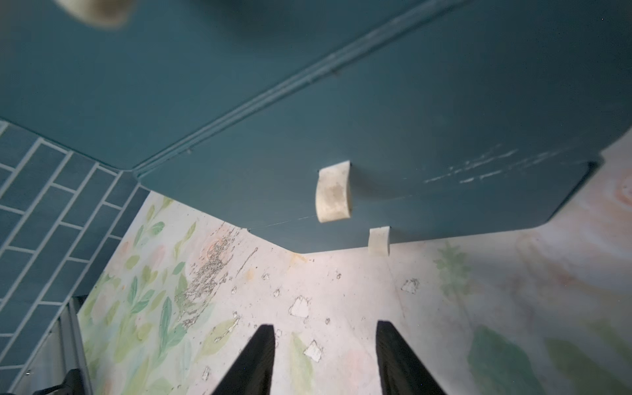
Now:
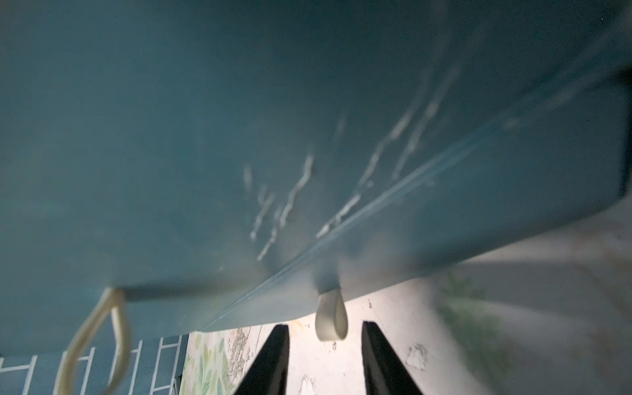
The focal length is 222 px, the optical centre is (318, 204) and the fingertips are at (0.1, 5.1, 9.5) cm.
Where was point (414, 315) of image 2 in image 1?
[415, 262]
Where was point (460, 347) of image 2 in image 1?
[442, 282]
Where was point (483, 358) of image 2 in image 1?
[454, 288]
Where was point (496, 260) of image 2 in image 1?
[477, 239]
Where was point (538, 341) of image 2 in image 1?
[488, 280]
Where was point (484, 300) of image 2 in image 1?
[464, 258]
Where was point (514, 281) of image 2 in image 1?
[484, 251]
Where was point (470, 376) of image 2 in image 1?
[444, 297]
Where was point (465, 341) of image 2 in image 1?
[446, 279]
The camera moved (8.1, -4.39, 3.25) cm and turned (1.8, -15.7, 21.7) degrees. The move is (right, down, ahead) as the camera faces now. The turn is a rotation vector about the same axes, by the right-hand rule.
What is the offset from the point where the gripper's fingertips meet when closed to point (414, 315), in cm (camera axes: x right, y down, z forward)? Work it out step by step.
Match in image 1: (415, 262)
Lens distortion: small
Without the rotation = (415, 262) rotated by (-1.8, 15.7, -21.7) degrees = (520, 220)
Disparity in x = 520 − 414 = 106 px
Pixels from centre = 520 − 318 = 202 px
Depth = (focal length × move right − pixels from centre × move ahead) / disparity = (222 × 8.1 − 202 × 3.25) / 106 = (1798.2 − 656.5) / 106 = 1141.7 / 106 = 10.8 cm
Right of the camera ≈ 4.6 cm
Down from the camera ≈ 5.0 cm
Offset = (right, down, depth) − fingertips = (4.6, 5.0, 10.8) − (0.1, 5.1, 9.5) = (4.5, -0.1, 1.3) cm
Between the fingers? maybe
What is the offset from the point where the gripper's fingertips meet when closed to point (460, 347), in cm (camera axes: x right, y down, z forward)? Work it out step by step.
Match in image 1: (442, 282)
Lens distortion: small
Without the rotation = (442, 282) rotated by (-1.8, 15.7, -21.7) degrees = (570, 232)
Disparity in y = 232 − 347 = -115 px
Pixels from centre = 232 − 204 = 28 px
Depth = (focal length × move down − pixels from centre × move ahead) / disparity = (222 × (-4.39) − 28 × 3.25) / (-115) = (-974.58 − 91) / (-115) = -1065.58 / (-115) = 9.3 cm
Right of the camera ≈ 5.9 cm
Down from the camera ≈ 5.6 cm
Offset = (right, down, depth) − fingertips = (5.9, 5.6, 9.3) − (0.1, 5.1, 9.5) = (5.8, 0.5, -0.2) cm
Between the fingers? no
